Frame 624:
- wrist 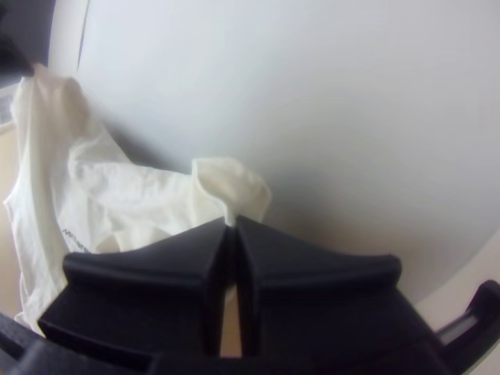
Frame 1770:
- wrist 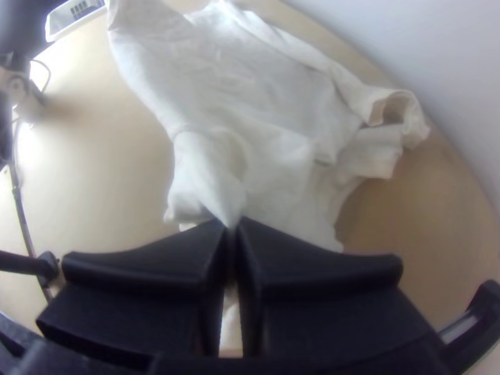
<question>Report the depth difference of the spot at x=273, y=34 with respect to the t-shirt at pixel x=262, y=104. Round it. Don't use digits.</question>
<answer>two inches</answer>
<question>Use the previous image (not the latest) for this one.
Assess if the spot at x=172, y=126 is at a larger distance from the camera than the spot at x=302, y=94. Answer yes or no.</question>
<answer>yes</answer>
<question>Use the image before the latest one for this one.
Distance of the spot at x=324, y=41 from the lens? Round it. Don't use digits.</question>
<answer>seventeen inches</answer>
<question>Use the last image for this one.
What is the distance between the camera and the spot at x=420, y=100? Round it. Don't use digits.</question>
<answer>twenty-one inches</answer>
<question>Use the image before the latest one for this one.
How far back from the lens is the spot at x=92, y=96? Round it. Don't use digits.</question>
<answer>thirty-five inches</answer>
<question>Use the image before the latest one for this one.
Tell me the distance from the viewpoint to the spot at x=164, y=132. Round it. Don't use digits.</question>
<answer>thirty inches</answer>
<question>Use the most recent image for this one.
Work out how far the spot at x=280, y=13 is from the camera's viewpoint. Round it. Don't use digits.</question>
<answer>nineteen inches</answer>
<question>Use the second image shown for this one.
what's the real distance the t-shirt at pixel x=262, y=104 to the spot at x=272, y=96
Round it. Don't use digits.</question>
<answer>one inch</answer>
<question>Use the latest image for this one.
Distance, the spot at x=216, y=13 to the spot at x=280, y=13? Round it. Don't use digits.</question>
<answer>seven inches</answer>
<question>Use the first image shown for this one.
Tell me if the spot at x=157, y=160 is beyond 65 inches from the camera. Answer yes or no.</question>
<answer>no</answer>
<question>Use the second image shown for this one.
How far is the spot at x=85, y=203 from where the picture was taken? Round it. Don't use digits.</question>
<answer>twelve inches</answer>
